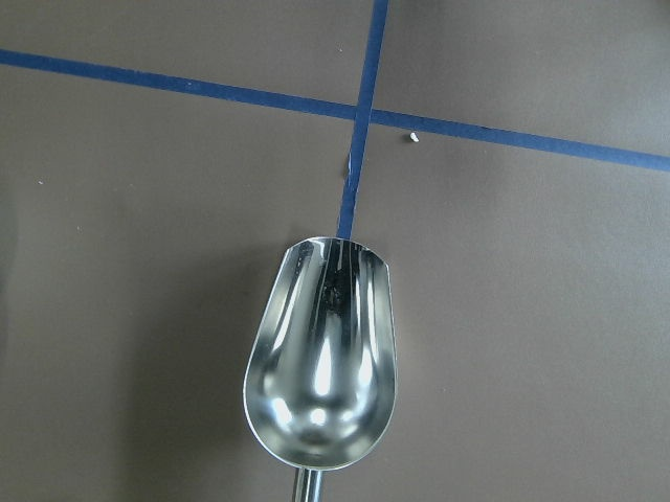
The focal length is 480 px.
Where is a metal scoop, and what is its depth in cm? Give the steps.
Position in the image: (319, 379)
Opposite edges: (247, 369), (396, 369)
Size in the image = 396 − 247 = 149 px
True size ≈ 9.8 cm
Depth = focal length × true size / size in the image = 480 × 9.8 / 149 = 31.6 cm
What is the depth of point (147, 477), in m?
0.35
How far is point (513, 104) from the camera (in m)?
0.35
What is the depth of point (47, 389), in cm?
34.3
